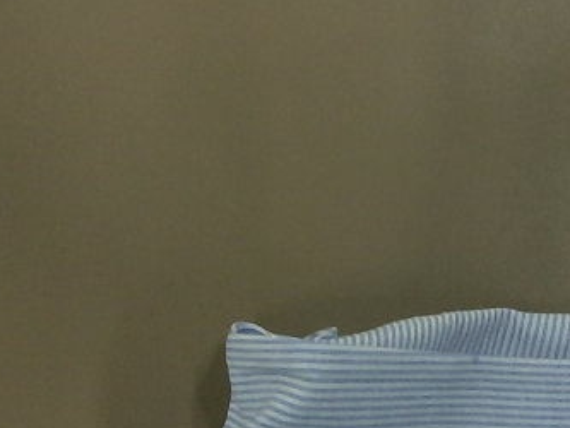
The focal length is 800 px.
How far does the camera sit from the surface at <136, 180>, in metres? 0.275 metres
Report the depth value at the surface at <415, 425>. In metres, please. 0.250 metres
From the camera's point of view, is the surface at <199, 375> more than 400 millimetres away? No
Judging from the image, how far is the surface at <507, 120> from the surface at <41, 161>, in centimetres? 16.2 centimetres
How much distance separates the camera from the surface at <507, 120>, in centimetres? 28.4 centimetres
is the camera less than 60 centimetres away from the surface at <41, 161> Yes
